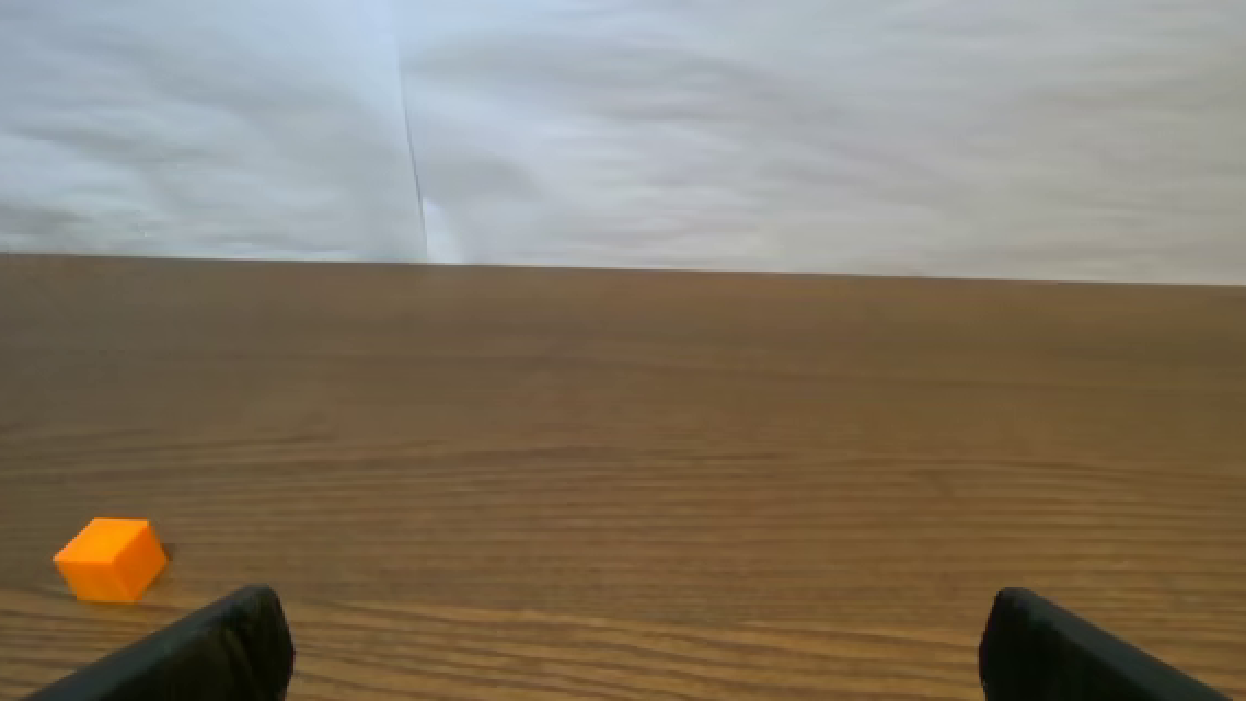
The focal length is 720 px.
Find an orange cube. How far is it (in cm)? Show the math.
Position in the image: (108, 561)
Edges: (83, 528), (143, 592)
Span in pixels = √((143 − 83)² + (592 − 528)²) = 88 px
Real span ≈ 3.9 cm
Distance = focal length × real span ÷ span in pixels = 720 × 3.9 ÷ 88 = 31.9 cm
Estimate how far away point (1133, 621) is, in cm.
30.7
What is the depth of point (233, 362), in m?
0.495
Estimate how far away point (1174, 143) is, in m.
0.533
